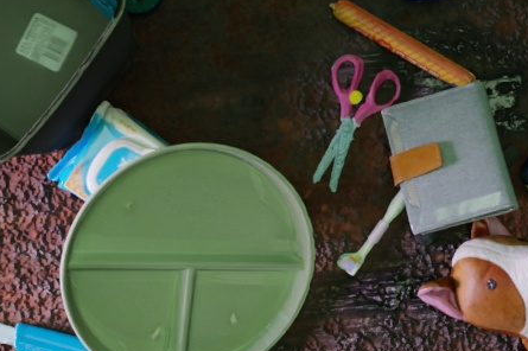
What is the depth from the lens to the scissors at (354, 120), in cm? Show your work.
Opposite edges: (383, 69), (330, 191)
True size parallel to the image plane ~ 12.9 cm
Size in pixels = sqrt((383 - 330)**2 + (191 - 69)**2) = 133 px
Focal length ~ 1090 px
Distance = focal length * true size / size in pixels = 1090 * 12.9 / 133 = 105.7 cm
